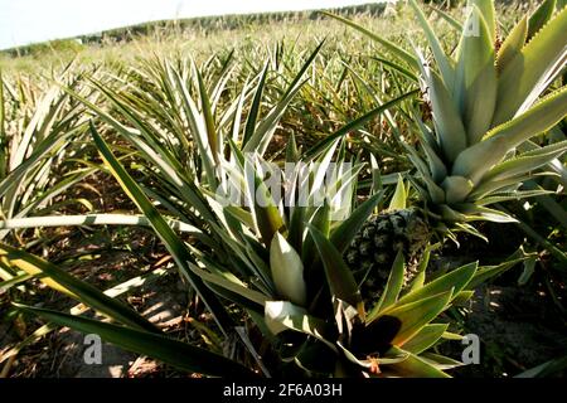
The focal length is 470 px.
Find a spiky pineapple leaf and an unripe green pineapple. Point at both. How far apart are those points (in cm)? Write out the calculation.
Spiky pineapple leaf: at (148, 344), depth ≈ 62.4 cm
Unripe green pineapple: at (386, 248), depth ≈ 67.8 cm
Offset in the image plane ≈ 34.6 cm
Depth offset = 67.8 - 62.4 = 5.4 cm
Straight-line distance = √(offset in the image plane² + depth offset²) = √(34.6² + 5.4²) = 35.0 cm
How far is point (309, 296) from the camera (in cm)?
68.4
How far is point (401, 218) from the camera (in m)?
0.68
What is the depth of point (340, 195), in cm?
74.0
